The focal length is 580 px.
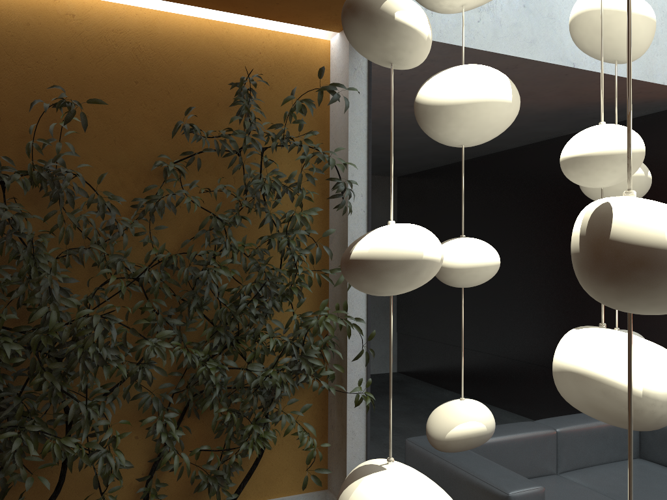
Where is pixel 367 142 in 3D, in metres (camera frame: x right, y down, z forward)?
(0.19, -0.59, 3.17)

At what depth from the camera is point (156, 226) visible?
2.82 meters

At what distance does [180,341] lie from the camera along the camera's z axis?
291 centimetres

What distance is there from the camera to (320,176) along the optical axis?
10.9 feet

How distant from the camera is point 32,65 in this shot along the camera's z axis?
8.95 ft

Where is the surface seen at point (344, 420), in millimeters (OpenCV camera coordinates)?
(62, 925, 3125)

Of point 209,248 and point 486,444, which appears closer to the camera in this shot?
point 209,248

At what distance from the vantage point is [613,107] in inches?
189

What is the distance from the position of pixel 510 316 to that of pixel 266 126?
14.4 feet

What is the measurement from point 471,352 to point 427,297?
1153 mm

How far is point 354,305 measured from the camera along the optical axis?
3.13 meters

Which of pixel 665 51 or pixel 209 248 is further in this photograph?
pixel 665 51

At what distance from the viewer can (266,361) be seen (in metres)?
3.18

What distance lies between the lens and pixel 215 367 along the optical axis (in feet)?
9.28

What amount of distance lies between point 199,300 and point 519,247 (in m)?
4.52

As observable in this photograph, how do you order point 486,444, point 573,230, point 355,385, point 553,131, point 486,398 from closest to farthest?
1. point 573,230
2. point 355,385
3. point 486,444
4. point 553,131
5. point 486,398

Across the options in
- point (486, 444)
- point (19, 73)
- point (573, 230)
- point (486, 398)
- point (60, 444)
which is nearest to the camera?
point (573, 230)

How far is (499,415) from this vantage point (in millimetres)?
6439

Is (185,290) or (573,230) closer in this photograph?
(573,230)

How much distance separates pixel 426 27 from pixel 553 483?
360cm

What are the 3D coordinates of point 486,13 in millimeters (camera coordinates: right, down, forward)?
(936, -1440, 3524)

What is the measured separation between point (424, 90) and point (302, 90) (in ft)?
8.96

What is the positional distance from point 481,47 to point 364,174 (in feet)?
3.74
